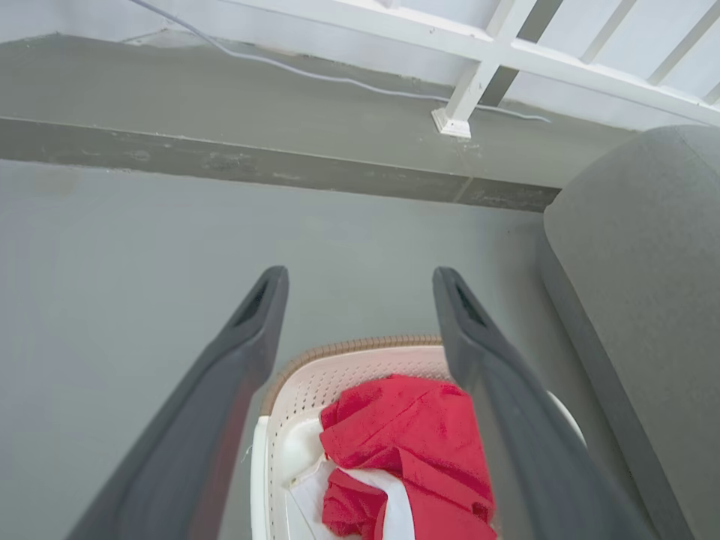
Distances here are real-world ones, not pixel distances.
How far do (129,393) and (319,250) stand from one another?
12.13 inches

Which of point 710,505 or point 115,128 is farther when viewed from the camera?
point 115,128

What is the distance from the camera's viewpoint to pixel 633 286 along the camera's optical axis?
452 mm

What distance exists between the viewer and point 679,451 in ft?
1.31

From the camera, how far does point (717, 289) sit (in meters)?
0.38

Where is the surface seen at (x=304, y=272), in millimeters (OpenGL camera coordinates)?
(-82, -3, -541)

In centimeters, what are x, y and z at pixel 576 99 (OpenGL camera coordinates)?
(56.4, 44.5, -94.6)

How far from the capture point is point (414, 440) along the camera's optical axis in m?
0.38

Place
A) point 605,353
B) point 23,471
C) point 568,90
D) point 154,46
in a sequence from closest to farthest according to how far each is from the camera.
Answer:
point 23,471 → point 605,353 → point 154,46 → point 568,90

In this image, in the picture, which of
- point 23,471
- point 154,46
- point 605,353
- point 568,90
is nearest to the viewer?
point 23,471

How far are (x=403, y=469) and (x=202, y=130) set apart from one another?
1.720ft

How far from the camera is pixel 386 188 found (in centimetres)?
66.4

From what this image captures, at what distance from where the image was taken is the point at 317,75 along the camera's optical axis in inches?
27.54

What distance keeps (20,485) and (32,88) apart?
1.730 feet

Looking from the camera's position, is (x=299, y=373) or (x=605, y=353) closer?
(x=299, y=373)

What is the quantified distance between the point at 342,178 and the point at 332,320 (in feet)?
0.84

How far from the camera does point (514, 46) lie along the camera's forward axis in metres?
0.62

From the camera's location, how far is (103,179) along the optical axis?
52.7cm

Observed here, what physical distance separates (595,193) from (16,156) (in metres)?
0.83

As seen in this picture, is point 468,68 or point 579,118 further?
point 579,118

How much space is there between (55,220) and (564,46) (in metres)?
1.05

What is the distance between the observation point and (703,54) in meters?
0.72

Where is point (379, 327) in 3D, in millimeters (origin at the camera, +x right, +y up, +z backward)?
(28, -81, -527)
